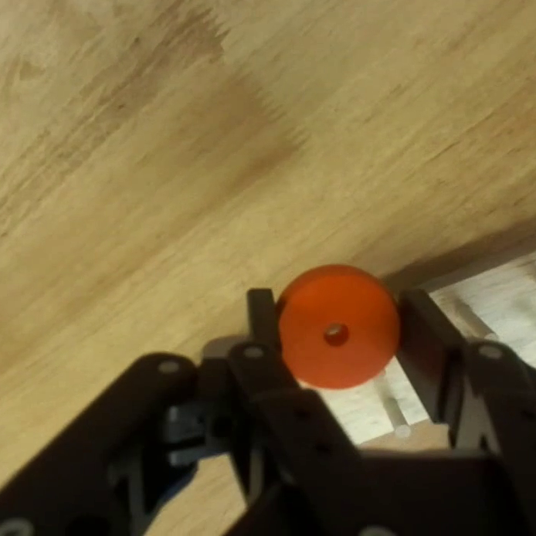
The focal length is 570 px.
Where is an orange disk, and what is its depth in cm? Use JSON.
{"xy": [339, 314], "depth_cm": 16.2}
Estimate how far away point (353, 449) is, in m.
0.09
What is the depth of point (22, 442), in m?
0.26
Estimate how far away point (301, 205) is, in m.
0.23
